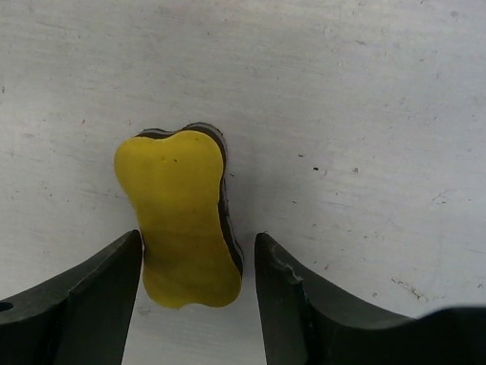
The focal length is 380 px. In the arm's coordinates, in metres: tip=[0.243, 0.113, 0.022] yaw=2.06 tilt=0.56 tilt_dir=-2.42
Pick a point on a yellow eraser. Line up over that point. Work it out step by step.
Yellow eraser: at (182, 217)
Spot straight below the gripper: (196, 242)
Error right in the picture ≈ -0.004 m
Error up in the picture ≈ 0.014 m
Picture right, in the arm's axes = (cos(yaw), sin(yaw)) = (cos(2.06), sin(2.06)) = (-0.470, 0.883)
Picture up, in the arm's axes = (-sin(yaw), cos(yaw)) = (-0.883, -0.470)
Move = error right * picture right + error up * picture up = -0.004 * (-0.470, 0.883) + 0.014 * (-0.883, -0.470) = (-0.010, -0.010) m
Target = tip + move = (0.243, 0.113) + (-0.010, -0.010) = (0.233, 0.103) m
Distance to move = sqrt((-0.010)^2 + (-0.010)^2) = 0.014 m
Lined up already (within 0.02 m)? 0.014 < 0.02, so yes
